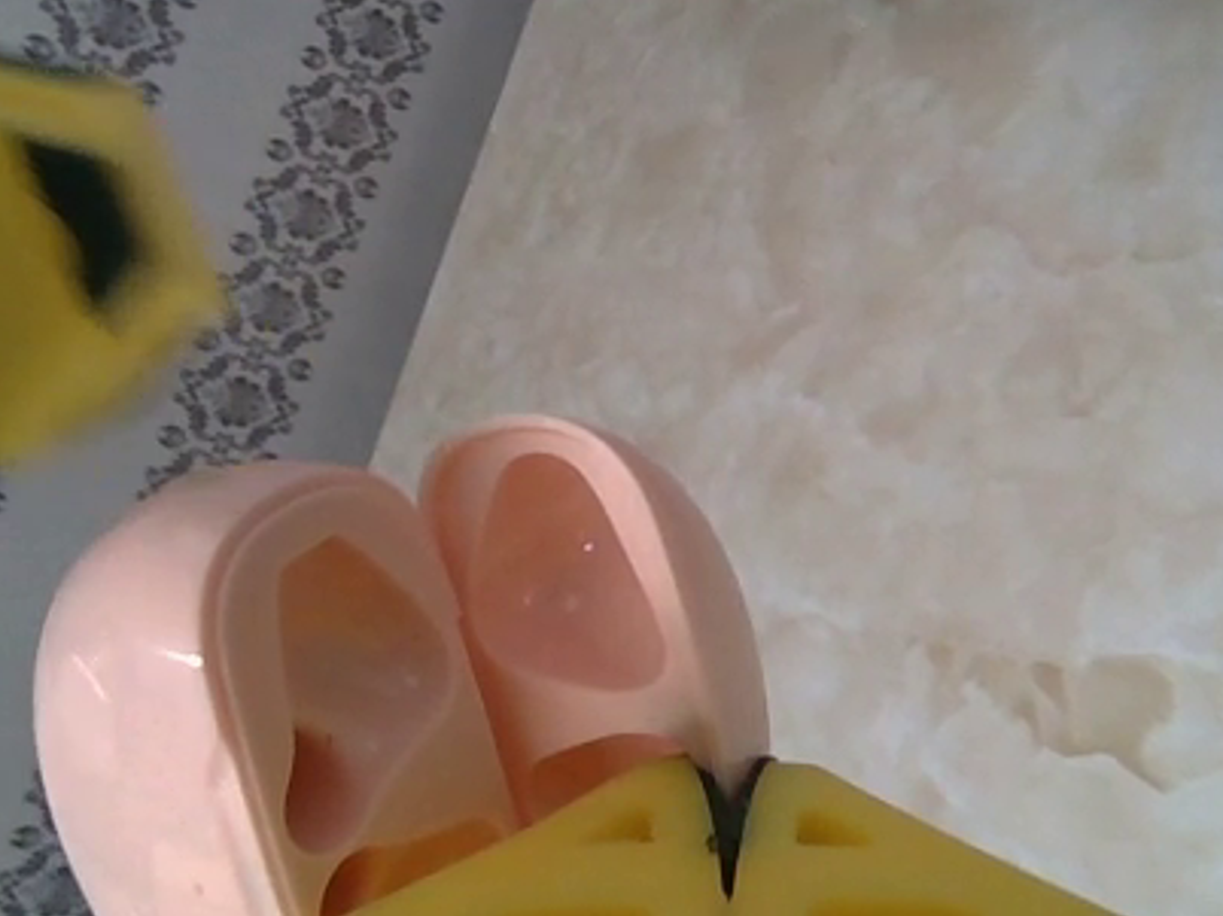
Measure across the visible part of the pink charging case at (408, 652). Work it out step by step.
Actual span ≈ 5.1 cm
Opposite edges: (54, 818), (702, 515)
Apparent span = √((702 - 54)² + (818 - 515)²) = 715 px
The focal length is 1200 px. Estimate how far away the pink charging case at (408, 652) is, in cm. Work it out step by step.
Distance from the camera = focal length · actual span / apparent span = 1200 · 5.1 / 715 = 8.6 cm
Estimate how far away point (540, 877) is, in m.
0.07
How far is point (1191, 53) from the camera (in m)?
0.32
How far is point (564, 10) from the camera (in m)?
0.69
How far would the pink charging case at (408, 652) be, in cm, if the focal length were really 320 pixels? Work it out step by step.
Distance from the camera = focal length · actual span / apparent span = 320 · 5.1 / 715 = 2.3 cm
